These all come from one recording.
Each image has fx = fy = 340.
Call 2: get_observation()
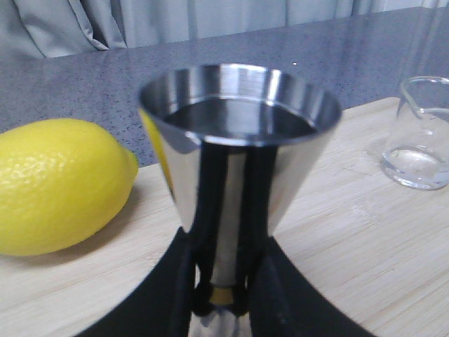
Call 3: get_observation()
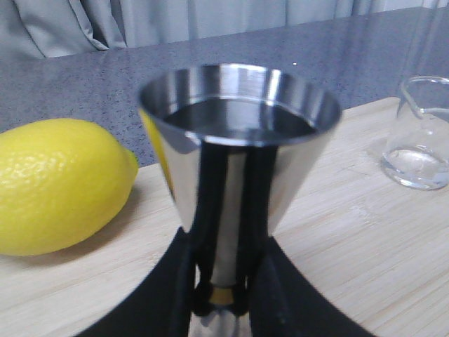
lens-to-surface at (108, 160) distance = 0.172 meters
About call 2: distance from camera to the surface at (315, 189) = 0.232 meters
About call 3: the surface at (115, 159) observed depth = 0.176 meters
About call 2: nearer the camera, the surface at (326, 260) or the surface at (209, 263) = the surface at (209, 263)
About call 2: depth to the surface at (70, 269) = 0.177 meters
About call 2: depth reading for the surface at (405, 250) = 0.190 meters
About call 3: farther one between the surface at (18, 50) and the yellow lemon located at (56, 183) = the surface at (18, 50)
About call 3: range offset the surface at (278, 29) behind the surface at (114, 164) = 0.438 meters
